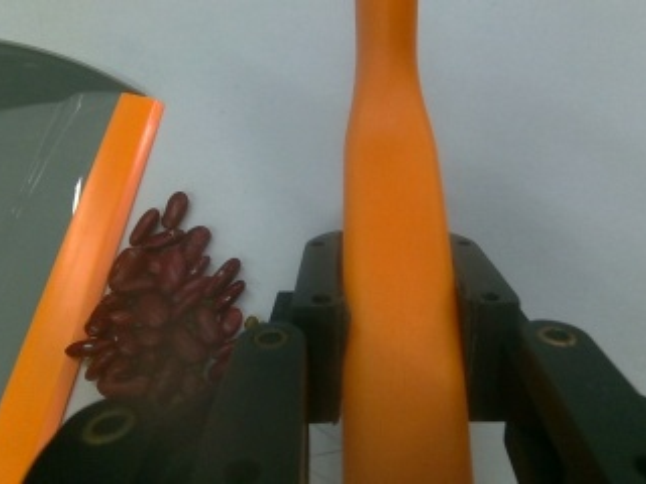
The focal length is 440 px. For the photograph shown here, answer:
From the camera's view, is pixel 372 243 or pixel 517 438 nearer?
pixel 517 438

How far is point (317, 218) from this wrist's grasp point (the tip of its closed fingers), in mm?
59

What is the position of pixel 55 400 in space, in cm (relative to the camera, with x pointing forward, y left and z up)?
(14.4, 8.5, -5.1)

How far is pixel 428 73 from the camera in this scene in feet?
0.628

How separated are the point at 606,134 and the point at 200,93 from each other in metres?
0.173

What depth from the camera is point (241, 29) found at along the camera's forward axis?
0.207 m

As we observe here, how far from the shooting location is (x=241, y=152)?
0.179 meters

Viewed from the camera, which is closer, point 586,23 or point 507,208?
point 507,208

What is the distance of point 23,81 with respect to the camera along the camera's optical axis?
20.0cm

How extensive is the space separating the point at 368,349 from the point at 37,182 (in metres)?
0.161

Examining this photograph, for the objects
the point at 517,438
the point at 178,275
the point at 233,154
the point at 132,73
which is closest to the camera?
the point at 517,438

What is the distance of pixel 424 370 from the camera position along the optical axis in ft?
0.251

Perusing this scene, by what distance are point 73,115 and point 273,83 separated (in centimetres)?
8.5

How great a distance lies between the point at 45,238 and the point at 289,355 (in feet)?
0.462

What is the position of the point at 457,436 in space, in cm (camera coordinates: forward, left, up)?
(7.1, -2.2, -3.2)

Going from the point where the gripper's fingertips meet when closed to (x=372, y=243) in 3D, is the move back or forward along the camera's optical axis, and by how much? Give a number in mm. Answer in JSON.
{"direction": "back", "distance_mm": 22}

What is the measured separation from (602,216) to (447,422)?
0.129 meters

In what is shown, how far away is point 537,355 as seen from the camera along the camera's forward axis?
0.209 ft

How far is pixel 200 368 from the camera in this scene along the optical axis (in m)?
0.143

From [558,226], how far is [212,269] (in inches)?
5.05

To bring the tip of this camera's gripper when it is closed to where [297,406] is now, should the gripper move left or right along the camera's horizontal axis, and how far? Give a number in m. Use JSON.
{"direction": "left", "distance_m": 0.019}

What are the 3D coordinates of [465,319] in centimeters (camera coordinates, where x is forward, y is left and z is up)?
(7.8, -2.6, -1.4)

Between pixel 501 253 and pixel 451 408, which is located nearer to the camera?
pixel 451 408

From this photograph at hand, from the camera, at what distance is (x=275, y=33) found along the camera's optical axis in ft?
0.673

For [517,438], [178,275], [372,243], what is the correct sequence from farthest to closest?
[178,275] → [372,243] → [517,438]

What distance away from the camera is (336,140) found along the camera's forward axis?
0.179 m

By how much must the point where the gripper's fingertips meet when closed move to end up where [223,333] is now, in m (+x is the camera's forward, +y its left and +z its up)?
(0.036, 0.048, -0.022)
